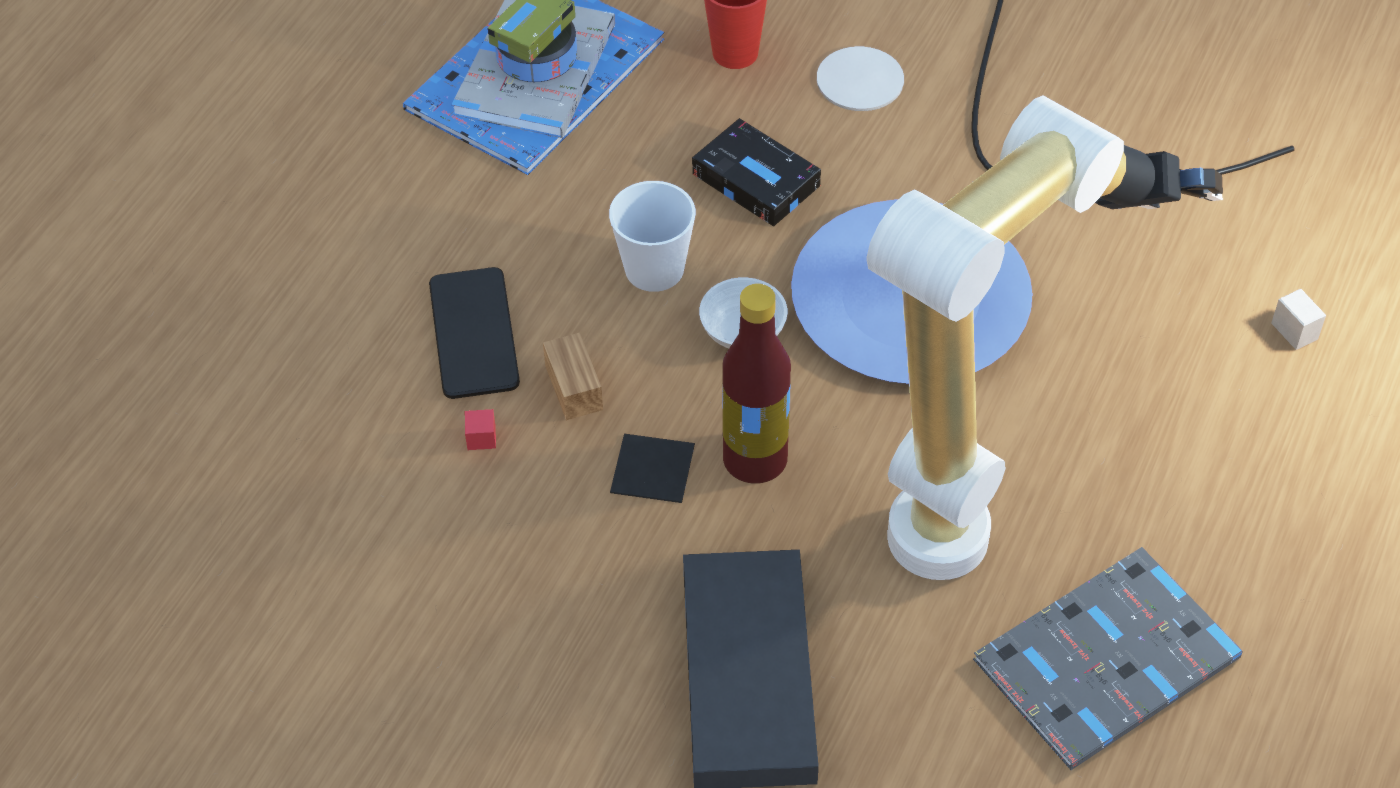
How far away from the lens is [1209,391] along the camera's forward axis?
2.128m

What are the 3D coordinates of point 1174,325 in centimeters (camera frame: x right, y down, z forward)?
(45.8, -6.6, 217.6)

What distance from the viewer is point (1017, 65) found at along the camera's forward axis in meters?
2.393

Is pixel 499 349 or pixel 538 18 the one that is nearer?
pixel 499 349

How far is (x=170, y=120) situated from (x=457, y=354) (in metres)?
0.454

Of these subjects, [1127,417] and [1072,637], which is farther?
[1127,417]

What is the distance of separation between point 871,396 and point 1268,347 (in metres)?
0.386

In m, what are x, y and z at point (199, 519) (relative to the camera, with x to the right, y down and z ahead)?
(-0.455, 0.114, 2.051)

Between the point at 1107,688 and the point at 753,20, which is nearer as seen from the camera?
the point at 1107,688

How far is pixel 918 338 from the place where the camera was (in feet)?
5.626

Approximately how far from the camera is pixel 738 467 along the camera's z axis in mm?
2056

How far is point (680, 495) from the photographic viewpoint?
2.058 m

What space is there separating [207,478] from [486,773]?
0.410 meters

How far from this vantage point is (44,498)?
2067mm

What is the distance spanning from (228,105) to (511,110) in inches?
11.98

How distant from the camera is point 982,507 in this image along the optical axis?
1953mm

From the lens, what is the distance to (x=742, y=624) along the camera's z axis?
6.366 ft
